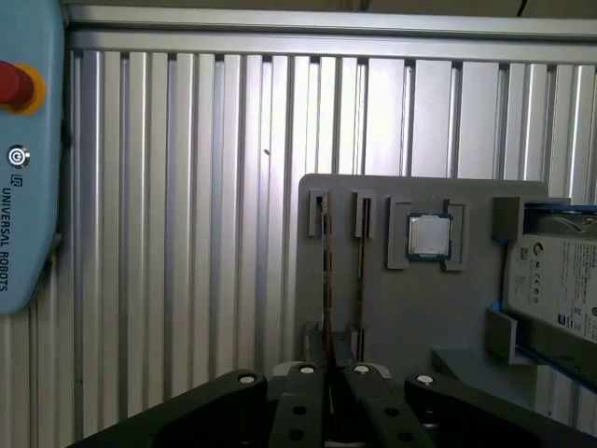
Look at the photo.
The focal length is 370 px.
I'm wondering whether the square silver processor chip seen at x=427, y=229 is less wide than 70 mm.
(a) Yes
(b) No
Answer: a
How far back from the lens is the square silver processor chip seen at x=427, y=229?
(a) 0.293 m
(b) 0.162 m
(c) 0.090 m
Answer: a
